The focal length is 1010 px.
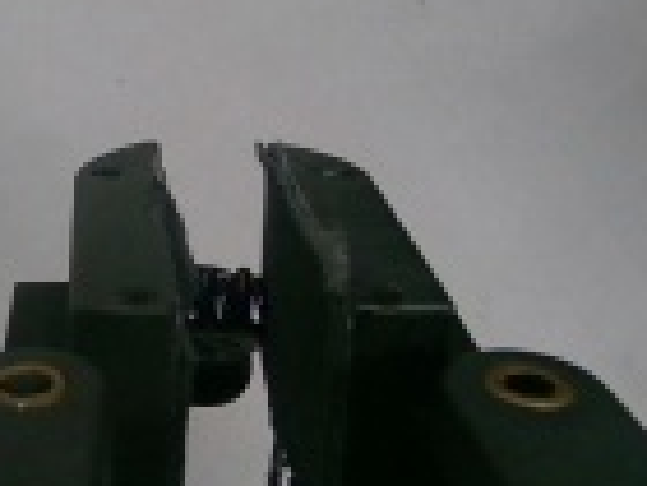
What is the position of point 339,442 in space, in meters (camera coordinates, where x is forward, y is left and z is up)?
(0.083, -0.001, -0.016)

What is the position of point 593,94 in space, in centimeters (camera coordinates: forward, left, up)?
(26.9, -6.5, 3.7)

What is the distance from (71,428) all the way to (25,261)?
8.6 cm

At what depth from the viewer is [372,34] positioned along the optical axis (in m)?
0.229

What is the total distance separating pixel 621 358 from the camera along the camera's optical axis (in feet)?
0.725

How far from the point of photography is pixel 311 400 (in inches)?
3.45

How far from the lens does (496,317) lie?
0.205m

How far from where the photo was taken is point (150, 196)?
99 mm

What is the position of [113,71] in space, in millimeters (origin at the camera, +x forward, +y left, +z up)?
(178, 38, 31)

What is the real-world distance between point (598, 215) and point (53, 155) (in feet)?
0.435

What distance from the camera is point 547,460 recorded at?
70 millimetres

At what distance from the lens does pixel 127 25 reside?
18.6 centimetres

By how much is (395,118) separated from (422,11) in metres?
0.039

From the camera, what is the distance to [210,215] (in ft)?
0.573

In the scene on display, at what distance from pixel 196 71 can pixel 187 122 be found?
0.013m

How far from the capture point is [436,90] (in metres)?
0.232

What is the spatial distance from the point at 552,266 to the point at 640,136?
6.5 centimetres
